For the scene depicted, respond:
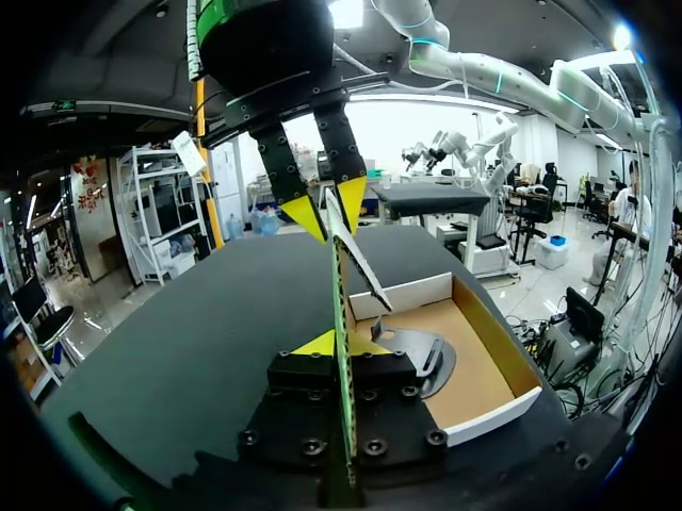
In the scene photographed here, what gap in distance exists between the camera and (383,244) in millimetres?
546

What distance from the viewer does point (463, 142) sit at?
1.169 meters

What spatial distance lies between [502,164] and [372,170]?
3146 mm

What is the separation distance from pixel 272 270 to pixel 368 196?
14.064 feet

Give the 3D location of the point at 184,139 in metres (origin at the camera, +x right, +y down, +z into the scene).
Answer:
(-0.754, -0.526, 0.784)

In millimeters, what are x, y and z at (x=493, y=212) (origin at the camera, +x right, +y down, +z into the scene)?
(1329, -330, 1643)

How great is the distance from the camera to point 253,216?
3994 millimetres

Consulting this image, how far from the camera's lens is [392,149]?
174.25 inches

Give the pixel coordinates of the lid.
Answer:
(343, 320)

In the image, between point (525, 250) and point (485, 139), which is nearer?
point (485, 139)

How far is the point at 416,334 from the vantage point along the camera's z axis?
7.83 inches

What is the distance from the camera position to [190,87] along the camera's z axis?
2.404 meters

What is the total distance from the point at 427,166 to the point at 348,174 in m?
1.488

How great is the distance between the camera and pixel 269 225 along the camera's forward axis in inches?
149.66

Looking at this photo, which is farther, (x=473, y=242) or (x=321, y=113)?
(x=473, y=242)

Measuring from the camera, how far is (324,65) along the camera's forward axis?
0.342 ft

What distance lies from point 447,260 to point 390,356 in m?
0.392

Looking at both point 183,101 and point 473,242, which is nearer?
point 473,242
